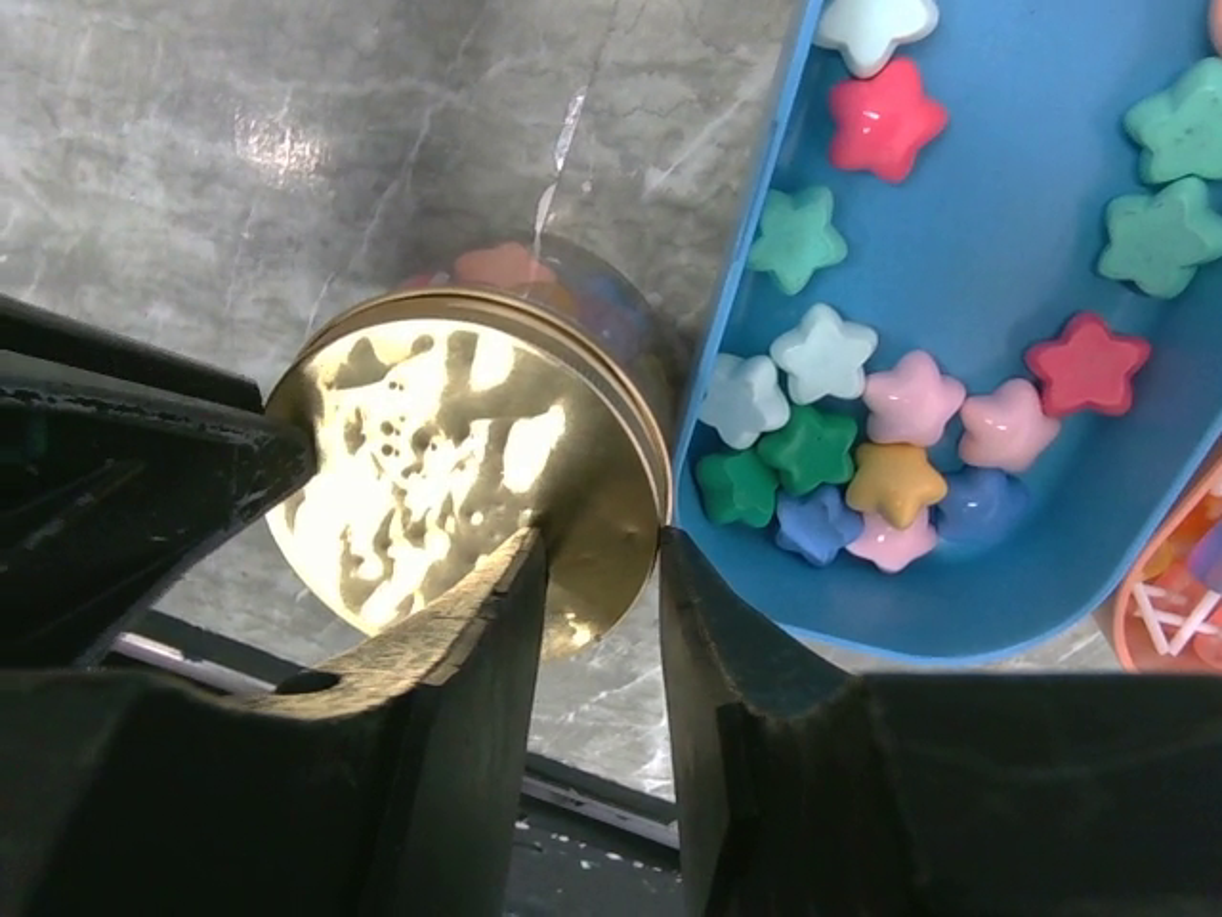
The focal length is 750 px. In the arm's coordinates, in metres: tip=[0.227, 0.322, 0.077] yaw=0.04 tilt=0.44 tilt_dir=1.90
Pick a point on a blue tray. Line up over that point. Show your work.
Blue tray: at (1070, 593)
Where the gripper would land: (598, 547)
Offset right in the picture ≈ 0.103 m
Offset up in the picture ≈ -0.023 m
Picture right, in the arm's axes = (cos(yaw), sin(yaw)) = (cos(0.04), sin(0.04)) = (0.999, 0.040)
Picture up, in the arm's axes = (-sin(yaw), cos(yaw)) = (-0.040, 0.999)
Move = offset right × picture right + offset up × picture up = 0.103 × (0.999, 0.040) + (-0.023) × (-0.040, 0.999) = (0.104, -0.019) m
Goal = tip + move = (0.227, 0.322) + (0.104, -0.019) = (0.331, 0.303) m
Length of the move = √(0.104² + (-0.019)²) = 0.106 m
Lined up already (within 0.02 m)? 0.106 ≥ 0.02, so no
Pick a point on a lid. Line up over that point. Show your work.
Lid: at (449, 476)
Where the gripper would land: (598, 547)
Offset right in the picture ≈ -0.028 m
Offset up in the picture ≈ 0.015 m
Picture right, in the arm's axes = (cos(yaw), sin(yaw)) = (cos(0.04), sin(0.04)) = (0.999, 0.040)
Picture up, in the arm's axes = (-sin(yaw), cos(yaw)) = (-0.040, 0.999)
Move = offset right × picture right + offset up × picture up = -0.028 × (0.999, 0.040) + 0.015 × (-0.040, 0.999) = (-0.029, 0.014) m
Goal = tip + move = (0.227, 0.322) + (-0.029, 0.014) = (0.198, 0.336) m
Length of the move = √((-0.029)² + 0.014²) = 0.032 m
Lined up already (within 0.02 m)? 0.032 ≥ 0.02, so no
